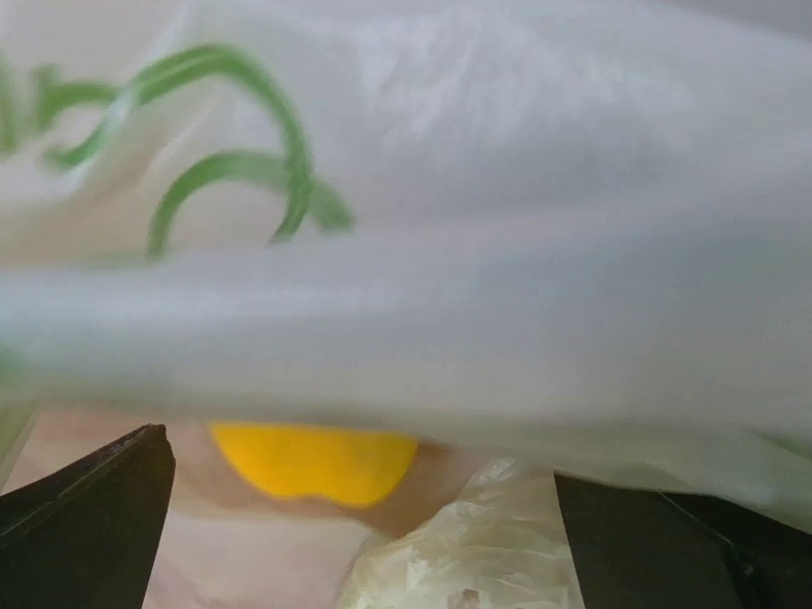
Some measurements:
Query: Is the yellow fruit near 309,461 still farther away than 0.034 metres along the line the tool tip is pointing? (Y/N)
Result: N
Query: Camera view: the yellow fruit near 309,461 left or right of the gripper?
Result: left
